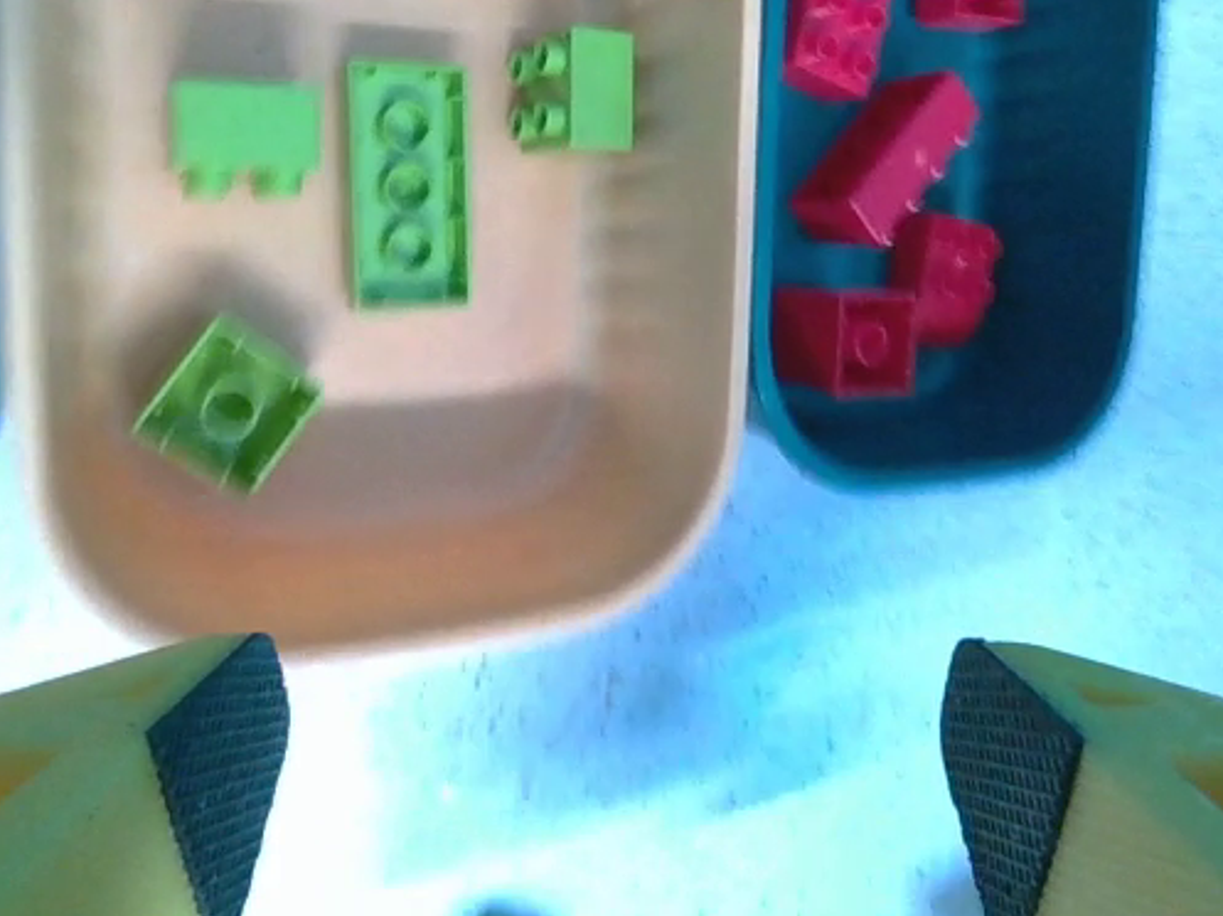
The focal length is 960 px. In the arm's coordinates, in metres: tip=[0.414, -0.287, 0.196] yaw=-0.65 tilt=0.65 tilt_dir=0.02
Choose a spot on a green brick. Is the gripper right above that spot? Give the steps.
Green brick: at (232, 409)
Going straight down, the gripper lands at: (279, 428)
Offset right in the image: about -0.011 m
Offset up in the image: about 0.004 m
Image right, in the arm's axes = (cos(yaw), sin(yaw)) = (cos(-0.65), sin(-0.65)) = (0.796, -0.605)
Image up, in the arm's axes = (-sin(yaw), cos(yaw)) = (0.605, 0.796)
Move = offset right * image right + offset up * image up = -0.011 * (0.796, -0.605) + 0.004 * (0.605, 0.796) = (-0.006, 0.010) m
Target = tip + move = (0.414, -0.287) + (-0.006, 0.010) = (0.408, -0.277) m
Length of the move = sqrt((-0.006)^2 + 0.010^2) = 0.012 m
Lined up (within 0.02 m)? 0.012 < 0.02, so yes
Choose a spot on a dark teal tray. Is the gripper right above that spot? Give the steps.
Dark teal tray: at (1051, 171)
Going straight down, the gripper lands at: (279, 428)
Offset right in the image: about 0.269 m
Offset up in the image: about 0.070 m
Image right, in the arm's axes = (cos(yaw), sin(yaw)) = (cos(-0.65), sin(-0.65)) = (0.796, -0.605)
Image up, in the arm's axes = (-sin(yaw), cos(yaw)) = (0.605, 0.796)
Move = offset right * image right + offset up * image up = 0.269 * (0.796, -0.605) + 0.070 * (0.605, 0.796) = (0.256, -0.107) m
Target = tip + move = (0.414, -0.287) + (0.256, -0.107) = (0.670, -0.394) m
Length of the move = sqrt(0.256^2 + (-0.107)^2) = 0.277 m
Lined up (within 0.02 m)? 0.277 >= 0.02, so no
